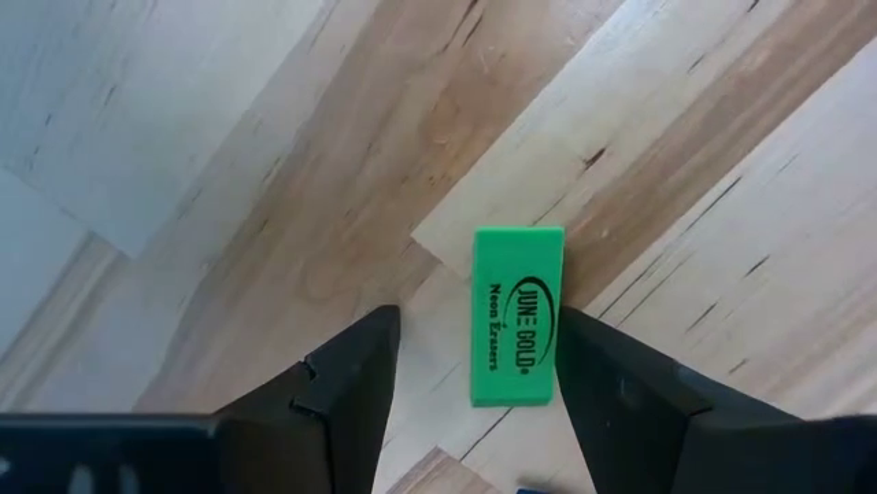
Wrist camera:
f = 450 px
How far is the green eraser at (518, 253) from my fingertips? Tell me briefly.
The green eraser at (518, 253) is located 0.024 metres from the end effector's fingertips.
